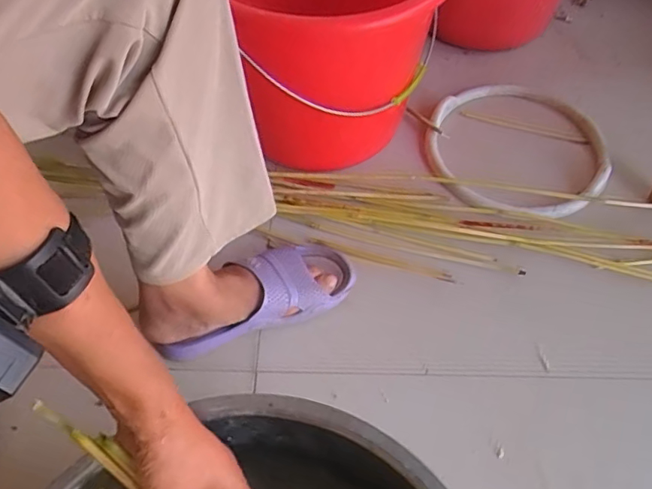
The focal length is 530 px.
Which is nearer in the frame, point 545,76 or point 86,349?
point 86,349

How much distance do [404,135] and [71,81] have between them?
22.33 inches

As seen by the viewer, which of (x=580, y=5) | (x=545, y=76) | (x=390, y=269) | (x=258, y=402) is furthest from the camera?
(x=580, y=5)

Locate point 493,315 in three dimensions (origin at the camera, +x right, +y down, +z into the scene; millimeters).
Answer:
(202, 86, 643)

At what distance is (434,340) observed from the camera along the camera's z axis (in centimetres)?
62.5

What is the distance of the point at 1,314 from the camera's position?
0.916 ft

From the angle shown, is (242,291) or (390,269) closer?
(242,291)

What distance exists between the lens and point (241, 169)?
0.485m

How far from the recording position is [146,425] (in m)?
0.342

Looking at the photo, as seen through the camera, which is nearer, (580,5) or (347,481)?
(347,481)

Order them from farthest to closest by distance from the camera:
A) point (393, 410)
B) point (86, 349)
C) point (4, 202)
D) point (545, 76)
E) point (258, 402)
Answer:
point (545, 76) → point (393, 410) → point (258, 402) → point (86, 349) → point (4, 202)

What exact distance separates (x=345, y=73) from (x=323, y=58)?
30mm

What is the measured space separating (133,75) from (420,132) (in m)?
0.556

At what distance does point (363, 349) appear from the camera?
626 millimetres

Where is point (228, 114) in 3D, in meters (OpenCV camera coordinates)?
(-0.077, -0.103, 0.423)

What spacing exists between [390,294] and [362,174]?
190mm

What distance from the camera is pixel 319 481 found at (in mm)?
495

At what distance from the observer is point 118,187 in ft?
1.350

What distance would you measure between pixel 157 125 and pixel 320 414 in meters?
0.258

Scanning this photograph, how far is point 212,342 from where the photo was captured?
616 millimetres

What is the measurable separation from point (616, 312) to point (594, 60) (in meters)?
0.489

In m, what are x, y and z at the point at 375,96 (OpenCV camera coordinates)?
(0.061, -0.183, 0.659)

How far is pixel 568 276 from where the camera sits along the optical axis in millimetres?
677
